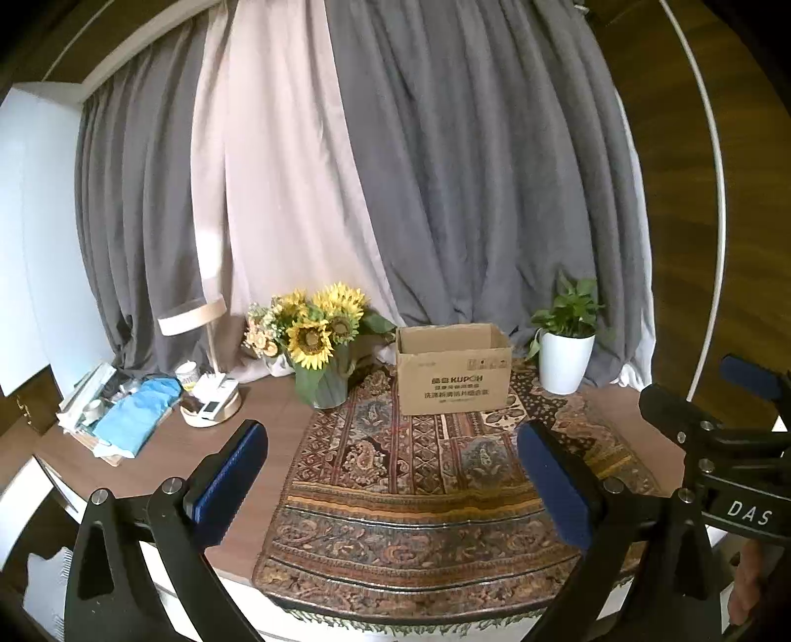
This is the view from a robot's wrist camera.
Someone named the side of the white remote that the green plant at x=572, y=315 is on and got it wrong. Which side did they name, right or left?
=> Left
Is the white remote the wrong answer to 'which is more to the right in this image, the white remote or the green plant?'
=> Yes
